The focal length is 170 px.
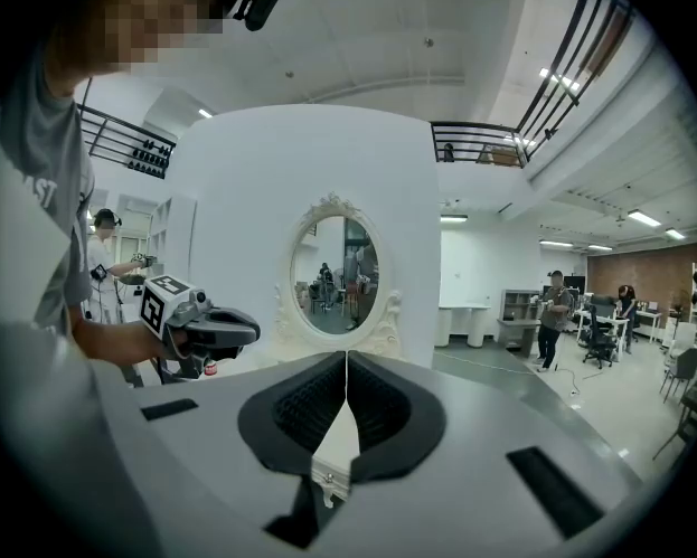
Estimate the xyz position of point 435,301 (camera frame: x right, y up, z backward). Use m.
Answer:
(0.350, -0.092, -0.636)

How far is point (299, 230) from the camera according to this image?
0.775 m

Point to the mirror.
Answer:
[335,270]

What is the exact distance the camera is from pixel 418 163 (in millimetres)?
630

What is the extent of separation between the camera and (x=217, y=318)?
23.3 cm

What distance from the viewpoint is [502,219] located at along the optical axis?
2.483 metres

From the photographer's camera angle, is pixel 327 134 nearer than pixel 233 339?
No

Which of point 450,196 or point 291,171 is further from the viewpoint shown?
point 450,196

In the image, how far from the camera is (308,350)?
77.9 cm

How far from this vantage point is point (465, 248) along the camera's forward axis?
2824 millimetres

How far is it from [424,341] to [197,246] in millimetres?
1827

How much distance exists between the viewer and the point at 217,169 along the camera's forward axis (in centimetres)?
113.4

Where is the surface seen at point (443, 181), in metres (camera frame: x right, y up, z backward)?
(1.342, 1.363, -1.993)

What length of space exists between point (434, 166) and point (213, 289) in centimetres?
160.6

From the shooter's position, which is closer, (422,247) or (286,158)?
(422,247)

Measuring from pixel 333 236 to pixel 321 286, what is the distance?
0.802 feet

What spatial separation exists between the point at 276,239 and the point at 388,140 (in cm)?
76.4

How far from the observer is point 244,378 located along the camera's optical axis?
2.62 inches
